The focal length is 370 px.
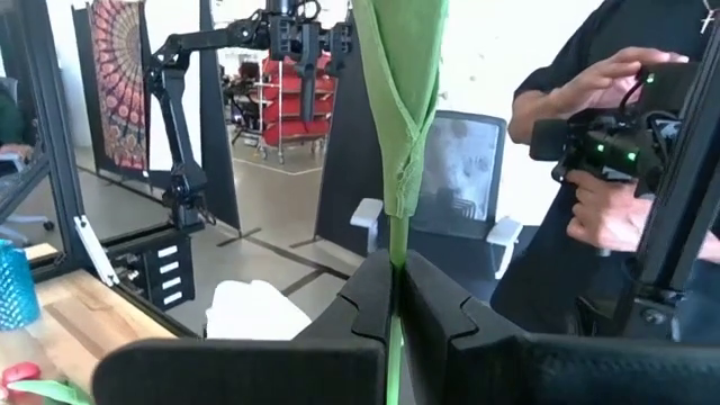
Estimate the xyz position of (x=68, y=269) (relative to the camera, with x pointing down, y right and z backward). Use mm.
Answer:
(127, -586, -718)

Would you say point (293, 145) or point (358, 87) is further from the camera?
point (293, 145)

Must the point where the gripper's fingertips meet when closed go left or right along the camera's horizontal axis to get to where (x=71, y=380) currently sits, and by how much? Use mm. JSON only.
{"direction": "left", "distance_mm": 393}

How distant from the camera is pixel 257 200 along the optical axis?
3682mm

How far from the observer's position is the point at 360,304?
7.0 centimetres

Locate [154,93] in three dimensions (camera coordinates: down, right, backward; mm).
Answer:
(-254, -472, -822)

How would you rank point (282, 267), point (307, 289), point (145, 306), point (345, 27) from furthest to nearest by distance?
1. point (282, 267)
2. point (307, 289)
3. point (345, 27)
4. point (145, 306)

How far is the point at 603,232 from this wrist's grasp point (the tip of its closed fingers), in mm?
460

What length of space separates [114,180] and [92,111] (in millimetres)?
704

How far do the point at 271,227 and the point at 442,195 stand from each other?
68.26 inches

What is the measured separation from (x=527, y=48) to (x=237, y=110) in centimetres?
458.9

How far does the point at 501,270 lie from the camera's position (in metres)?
1.477

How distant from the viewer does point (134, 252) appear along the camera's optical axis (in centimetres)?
81.1

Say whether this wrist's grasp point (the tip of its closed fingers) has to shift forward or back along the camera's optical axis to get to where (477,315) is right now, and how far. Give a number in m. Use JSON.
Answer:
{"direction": "back", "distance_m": 0.043}

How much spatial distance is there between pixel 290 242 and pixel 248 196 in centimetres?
122.9

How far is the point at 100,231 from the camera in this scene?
9.101ft

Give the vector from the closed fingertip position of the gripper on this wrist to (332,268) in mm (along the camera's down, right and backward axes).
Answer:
(412, -215, -2402)

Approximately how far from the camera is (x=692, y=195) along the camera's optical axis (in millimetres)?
181

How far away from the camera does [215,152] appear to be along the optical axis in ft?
8.745

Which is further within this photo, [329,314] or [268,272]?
[268,272]

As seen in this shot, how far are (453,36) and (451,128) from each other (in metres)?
0.537

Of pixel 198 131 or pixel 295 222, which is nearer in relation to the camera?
pixel 198 131

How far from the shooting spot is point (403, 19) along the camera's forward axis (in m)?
0.078

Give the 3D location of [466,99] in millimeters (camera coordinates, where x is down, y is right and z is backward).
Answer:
(-565, 555, -1939)

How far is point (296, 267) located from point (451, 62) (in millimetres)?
1601

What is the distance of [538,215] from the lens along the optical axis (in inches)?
71.08

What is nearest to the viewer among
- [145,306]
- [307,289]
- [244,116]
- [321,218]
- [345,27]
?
[145,306]
